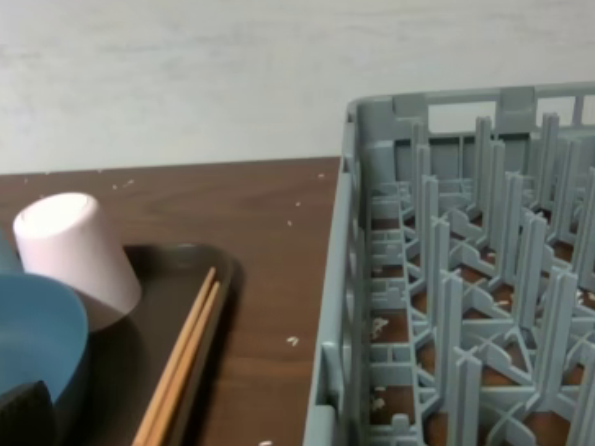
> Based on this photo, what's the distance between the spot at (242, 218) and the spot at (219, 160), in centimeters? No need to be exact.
15
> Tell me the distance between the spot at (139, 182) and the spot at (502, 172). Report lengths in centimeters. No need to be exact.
40
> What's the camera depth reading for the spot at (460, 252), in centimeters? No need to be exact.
41
